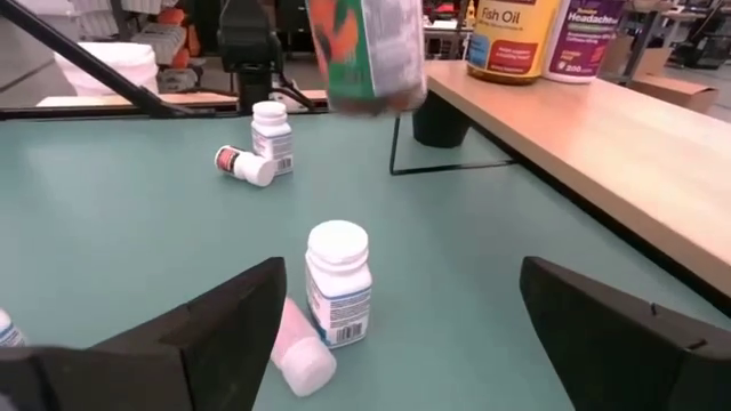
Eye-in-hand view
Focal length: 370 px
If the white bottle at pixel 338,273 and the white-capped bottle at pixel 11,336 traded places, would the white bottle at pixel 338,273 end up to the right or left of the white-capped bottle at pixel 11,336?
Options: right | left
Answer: left
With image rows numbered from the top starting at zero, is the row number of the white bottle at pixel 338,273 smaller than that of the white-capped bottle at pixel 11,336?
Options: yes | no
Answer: yes
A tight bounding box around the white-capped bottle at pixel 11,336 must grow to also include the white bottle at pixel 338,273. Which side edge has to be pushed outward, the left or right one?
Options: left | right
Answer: right
